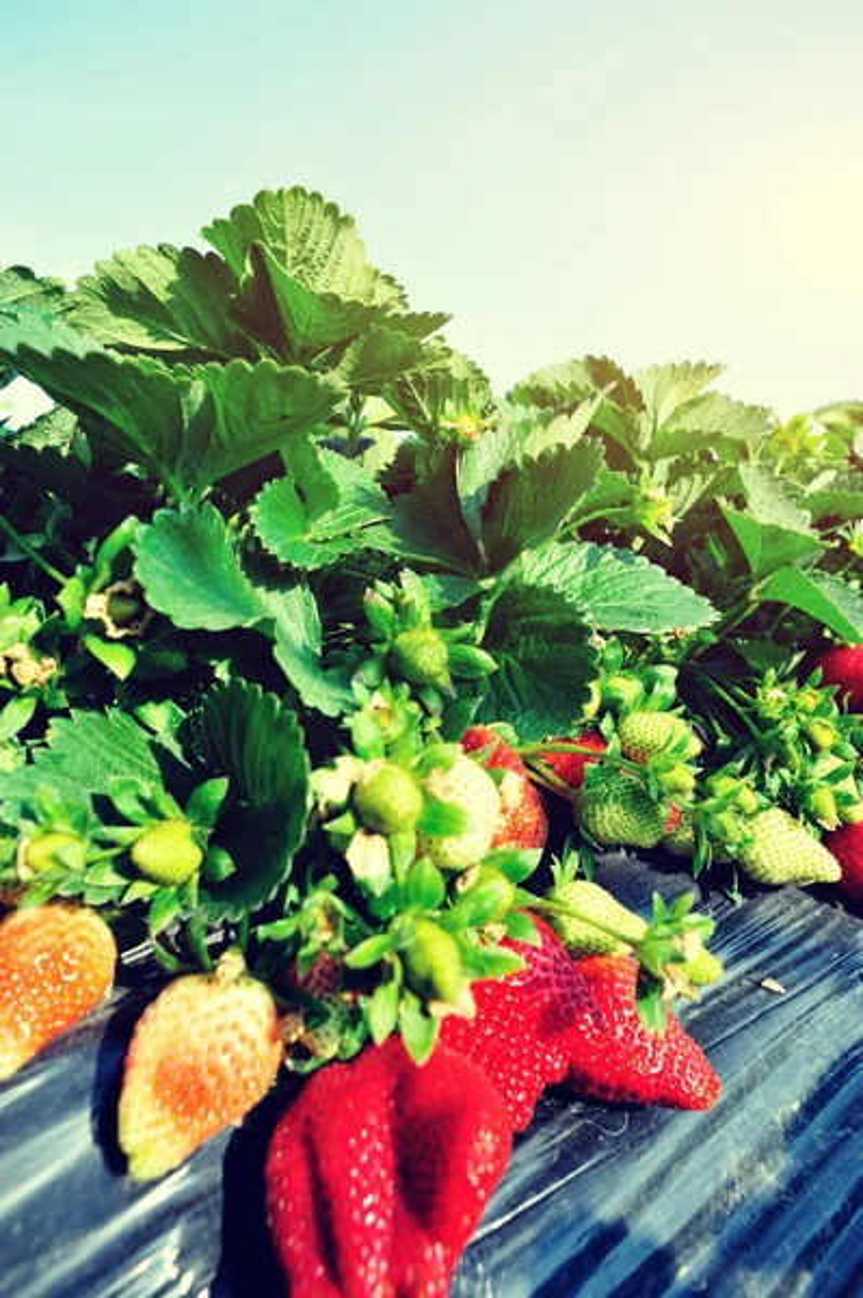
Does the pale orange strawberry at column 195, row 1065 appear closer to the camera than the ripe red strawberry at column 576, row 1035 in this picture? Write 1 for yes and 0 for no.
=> 1
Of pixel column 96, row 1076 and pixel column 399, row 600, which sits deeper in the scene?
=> pixel column 399, row 600
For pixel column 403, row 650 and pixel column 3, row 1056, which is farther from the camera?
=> pixel column 403, row 650
